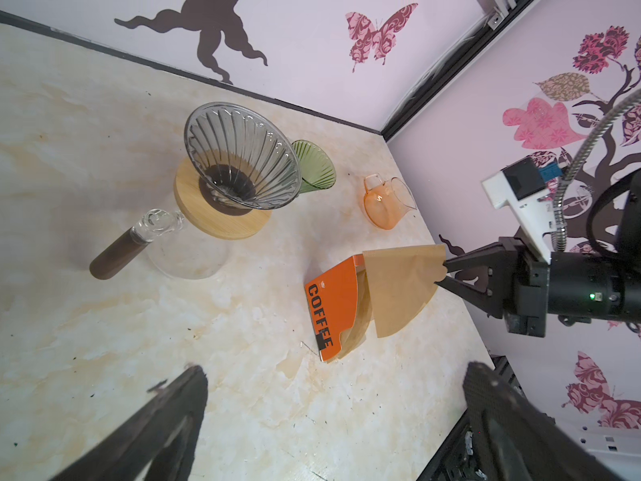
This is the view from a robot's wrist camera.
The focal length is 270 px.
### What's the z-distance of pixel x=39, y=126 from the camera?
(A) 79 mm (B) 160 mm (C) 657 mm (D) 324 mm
D

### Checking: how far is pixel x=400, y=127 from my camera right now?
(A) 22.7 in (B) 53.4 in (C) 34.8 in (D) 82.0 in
C

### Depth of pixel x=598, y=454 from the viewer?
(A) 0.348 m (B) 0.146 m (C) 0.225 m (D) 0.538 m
A

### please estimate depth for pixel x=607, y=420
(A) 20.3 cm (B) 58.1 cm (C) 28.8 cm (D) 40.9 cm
B

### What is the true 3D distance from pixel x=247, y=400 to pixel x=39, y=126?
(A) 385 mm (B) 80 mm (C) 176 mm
A

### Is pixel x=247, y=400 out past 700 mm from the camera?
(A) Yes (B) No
B

